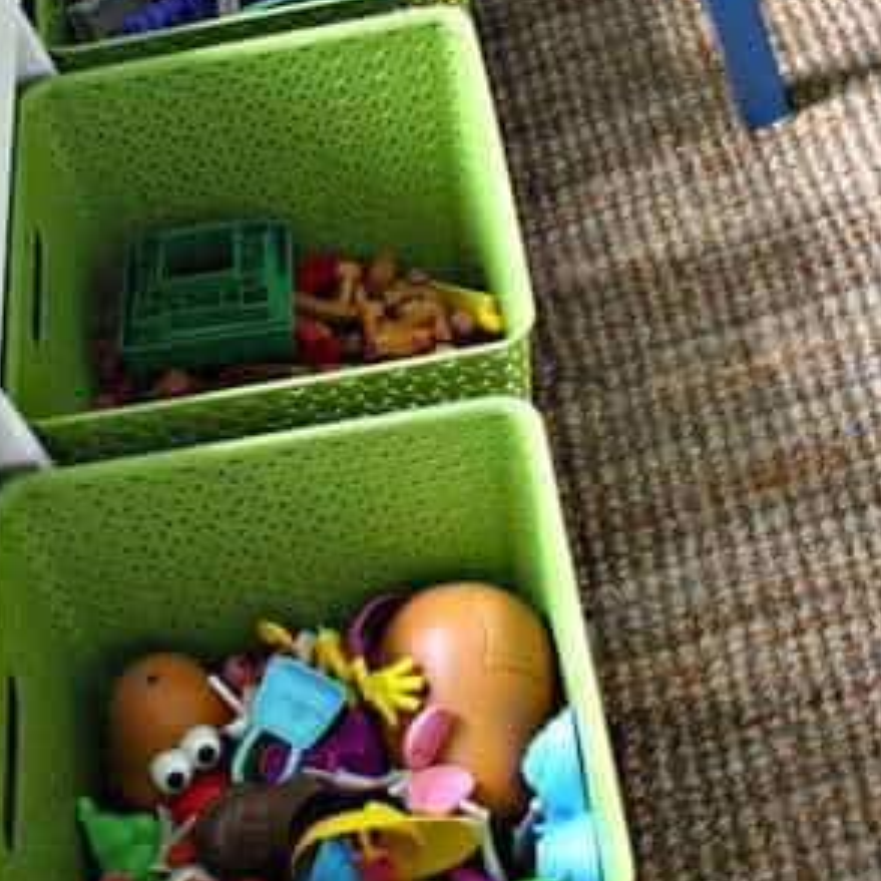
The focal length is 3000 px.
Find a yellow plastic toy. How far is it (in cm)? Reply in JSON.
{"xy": [398, 840], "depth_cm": 141.5}
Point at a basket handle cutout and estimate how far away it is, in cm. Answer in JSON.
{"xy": [10, 762], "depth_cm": 143.6}
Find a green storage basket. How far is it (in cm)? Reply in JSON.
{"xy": [281, 163], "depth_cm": 170.3}
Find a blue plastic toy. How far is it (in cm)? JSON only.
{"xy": [560, 813], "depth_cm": 140.4}
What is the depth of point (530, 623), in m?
1.489
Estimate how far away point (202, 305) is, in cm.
164.6
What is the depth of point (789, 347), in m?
1.690
